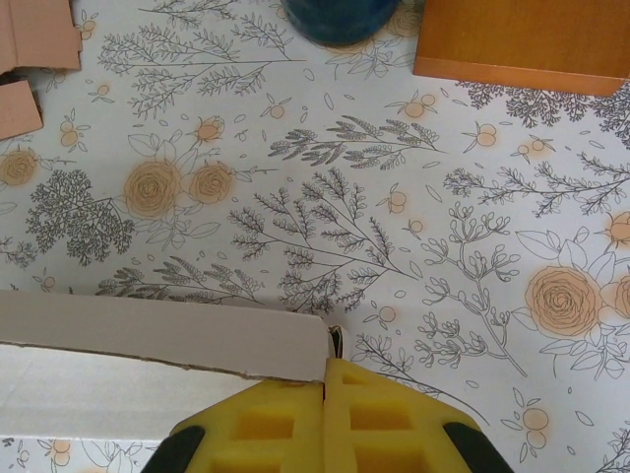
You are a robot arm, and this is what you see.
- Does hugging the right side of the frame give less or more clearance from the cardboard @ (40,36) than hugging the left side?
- More.
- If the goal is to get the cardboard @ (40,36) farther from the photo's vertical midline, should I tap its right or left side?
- Right.
